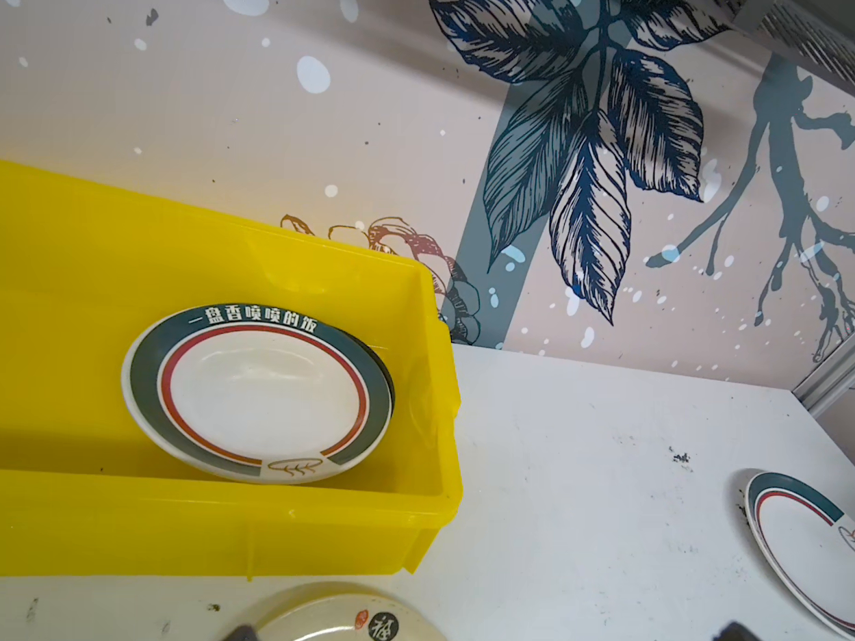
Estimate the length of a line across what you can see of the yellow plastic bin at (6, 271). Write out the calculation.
Physical size ≈ 25.0 cm
Opposite edges: (146, 196), (146, 573)
Size in the image = 573 − 196 = 377 px
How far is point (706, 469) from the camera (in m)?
0.529
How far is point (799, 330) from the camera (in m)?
0.688
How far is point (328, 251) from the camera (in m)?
0.384
